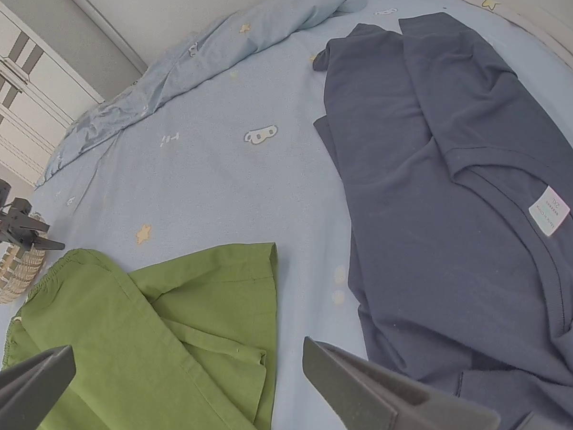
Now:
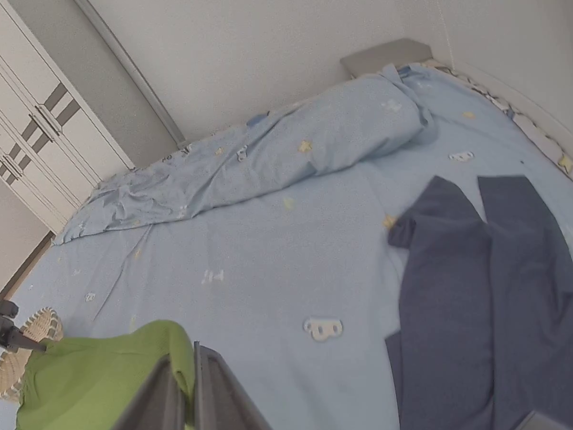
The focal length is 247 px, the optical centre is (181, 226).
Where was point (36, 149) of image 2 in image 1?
[6, 104]
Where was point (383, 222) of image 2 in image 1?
[309, 59]
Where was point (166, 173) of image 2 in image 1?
[131, 90]
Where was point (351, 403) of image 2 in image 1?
[289, 173]
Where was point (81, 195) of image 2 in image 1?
[57, 140]
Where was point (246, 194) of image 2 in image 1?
[198, 78]
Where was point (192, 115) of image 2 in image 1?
[156, 47]
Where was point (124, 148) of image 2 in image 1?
[91, 84]
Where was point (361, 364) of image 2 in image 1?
[294, 145]
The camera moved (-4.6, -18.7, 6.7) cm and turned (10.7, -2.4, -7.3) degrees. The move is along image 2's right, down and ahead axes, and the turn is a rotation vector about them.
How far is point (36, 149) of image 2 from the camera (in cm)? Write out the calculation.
In image 1: (6, 104)
Lens distortion: too large to triangulate
Depth by eye ≈ 160.6 cm
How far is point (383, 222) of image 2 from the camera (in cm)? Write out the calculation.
In image 1: (309, 59)
Lens distortion: too large to triangulate
Depth by eye ≈ 32.9 cm
